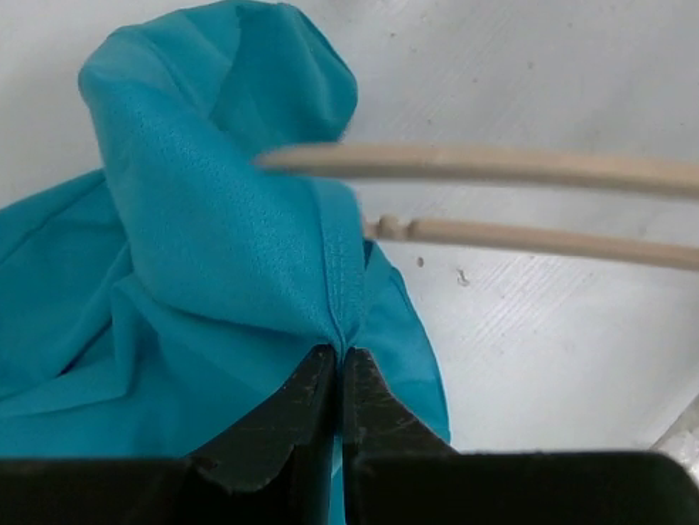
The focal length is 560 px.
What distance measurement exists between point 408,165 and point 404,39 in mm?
69

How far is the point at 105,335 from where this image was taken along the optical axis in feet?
0.955

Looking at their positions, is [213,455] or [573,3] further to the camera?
[573,3]

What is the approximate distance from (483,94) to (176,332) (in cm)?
23.0

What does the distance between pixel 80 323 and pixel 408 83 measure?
0.219 meters

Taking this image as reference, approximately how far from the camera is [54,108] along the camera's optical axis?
0.294 metres

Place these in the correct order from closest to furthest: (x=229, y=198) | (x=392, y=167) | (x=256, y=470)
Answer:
(x=256, y=470), (x=229, y=198), (x=392, y=167)

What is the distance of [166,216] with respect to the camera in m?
0.164

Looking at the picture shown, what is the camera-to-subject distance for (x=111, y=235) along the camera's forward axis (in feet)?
0.965

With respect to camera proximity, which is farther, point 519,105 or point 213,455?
point 519,105

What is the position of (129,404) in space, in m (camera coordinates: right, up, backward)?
(-0.114, -0.074, -0.286)

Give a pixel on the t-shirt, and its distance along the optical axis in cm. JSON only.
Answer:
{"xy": [228, 219], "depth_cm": 15.8}

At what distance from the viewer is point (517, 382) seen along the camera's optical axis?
344 mm

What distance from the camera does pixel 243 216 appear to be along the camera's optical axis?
6.19 inches

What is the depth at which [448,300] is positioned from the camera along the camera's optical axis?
13.09 inches

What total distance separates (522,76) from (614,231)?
4.35 inches

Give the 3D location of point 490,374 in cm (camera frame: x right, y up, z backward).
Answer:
(8.8, -7.0, -34.1)

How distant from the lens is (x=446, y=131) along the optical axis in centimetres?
32.3
